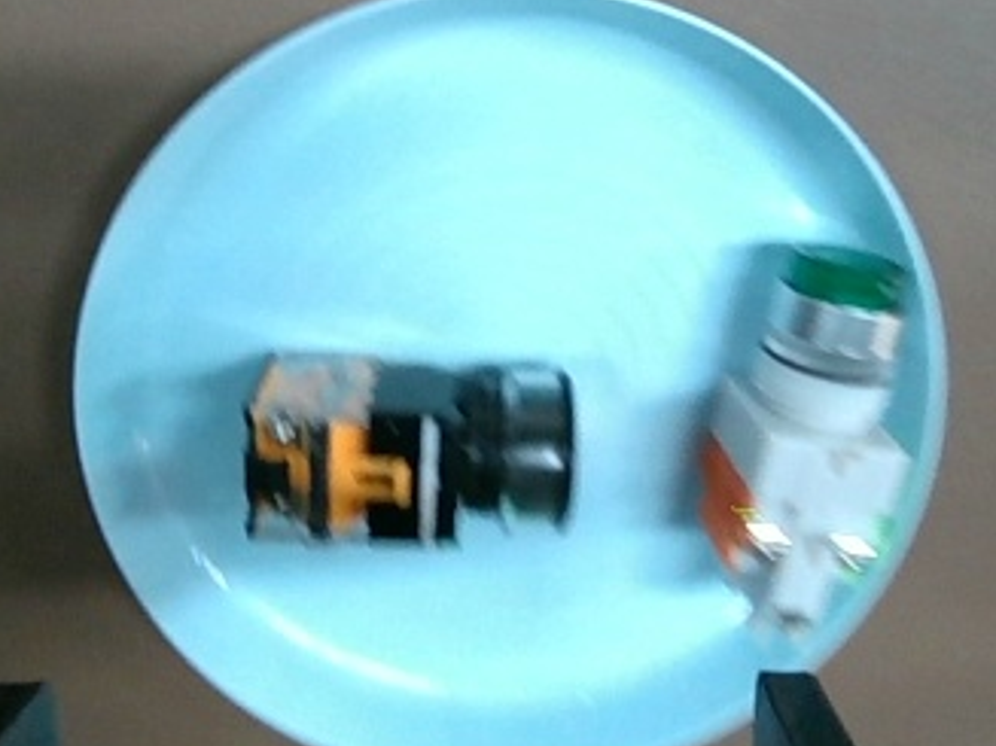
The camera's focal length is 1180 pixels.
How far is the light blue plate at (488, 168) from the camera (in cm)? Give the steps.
Actual span ≈ 18.5 cm
Opposite edges: (212, 681), (806, 87)
Apparent span = √((806 - 212)² + (681 - 87)²) = 840 px
Depth = focal length × actual span / apparent span = 1180 × 18.5 / 840 = 26.0 cm
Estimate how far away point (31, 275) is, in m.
0.257
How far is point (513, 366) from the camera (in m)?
0.265
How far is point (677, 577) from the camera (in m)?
0.281
